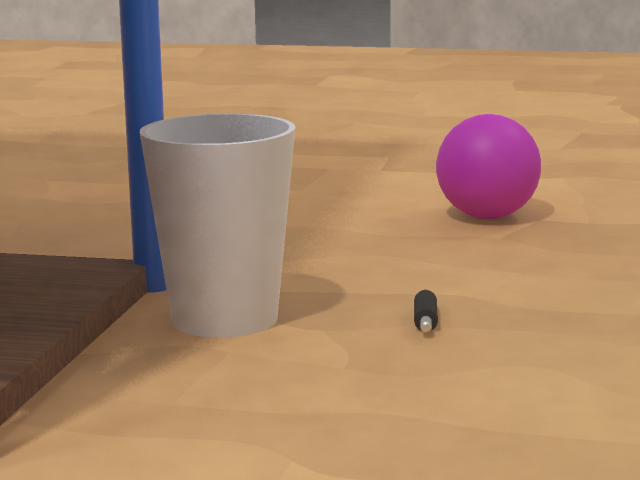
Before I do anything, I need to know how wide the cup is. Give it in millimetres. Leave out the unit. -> 64
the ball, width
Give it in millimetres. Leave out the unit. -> 65
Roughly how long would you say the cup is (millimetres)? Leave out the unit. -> 119
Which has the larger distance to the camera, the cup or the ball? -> ball
